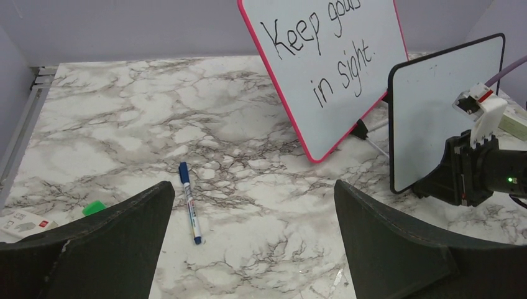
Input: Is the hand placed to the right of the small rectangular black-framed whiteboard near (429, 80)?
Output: Nope.
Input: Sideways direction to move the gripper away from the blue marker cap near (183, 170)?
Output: Right.
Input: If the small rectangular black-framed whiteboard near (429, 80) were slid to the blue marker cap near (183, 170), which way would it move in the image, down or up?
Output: Down.
